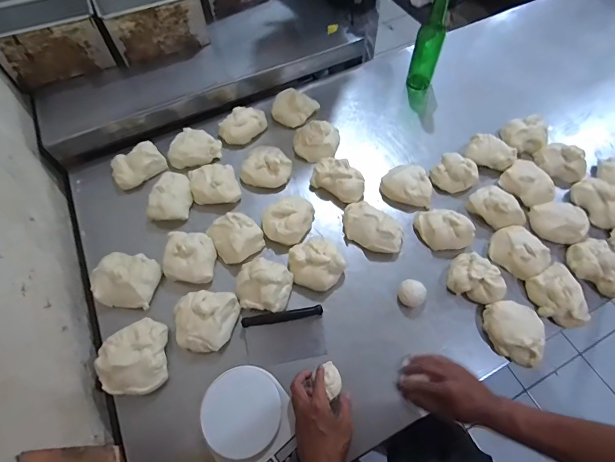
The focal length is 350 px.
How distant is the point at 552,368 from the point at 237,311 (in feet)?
4.745

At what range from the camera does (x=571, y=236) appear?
2.434 feet

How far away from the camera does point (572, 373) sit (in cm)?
143.5

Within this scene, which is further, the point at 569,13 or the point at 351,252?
the point at 569,13

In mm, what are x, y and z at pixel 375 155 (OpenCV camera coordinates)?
(183, -203, 933)

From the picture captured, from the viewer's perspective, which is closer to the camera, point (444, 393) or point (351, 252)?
point (444, 393)

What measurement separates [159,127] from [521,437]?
1.089 meters

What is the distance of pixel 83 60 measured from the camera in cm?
95.1

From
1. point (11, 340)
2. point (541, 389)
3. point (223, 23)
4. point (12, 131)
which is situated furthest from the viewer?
point (541, 389)

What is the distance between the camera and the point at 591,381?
1.425 metres

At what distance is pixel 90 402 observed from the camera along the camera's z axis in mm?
647

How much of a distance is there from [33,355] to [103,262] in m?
0.207

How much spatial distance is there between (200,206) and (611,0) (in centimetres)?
158.2

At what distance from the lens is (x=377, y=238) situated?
752 mm

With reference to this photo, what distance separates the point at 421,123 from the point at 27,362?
3.300 feet

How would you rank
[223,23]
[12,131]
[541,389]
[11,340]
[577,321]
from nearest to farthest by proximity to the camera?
[11,340]
[577,321]
[12,131]
[223,23]
[541,389]

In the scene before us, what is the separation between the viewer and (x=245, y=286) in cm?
69.5

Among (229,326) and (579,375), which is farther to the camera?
(579,375)

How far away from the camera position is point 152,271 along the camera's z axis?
74.1 centimetres

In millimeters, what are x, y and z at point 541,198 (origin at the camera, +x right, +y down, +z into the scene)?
(536, -74, 787)

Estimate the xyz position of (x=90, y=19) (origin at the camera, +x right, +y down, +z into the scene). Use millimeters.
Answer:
(-551, -536, 894)

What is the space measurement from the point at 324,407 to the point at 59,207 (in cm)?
80.1

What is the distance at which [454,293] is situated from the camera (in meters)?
0.712
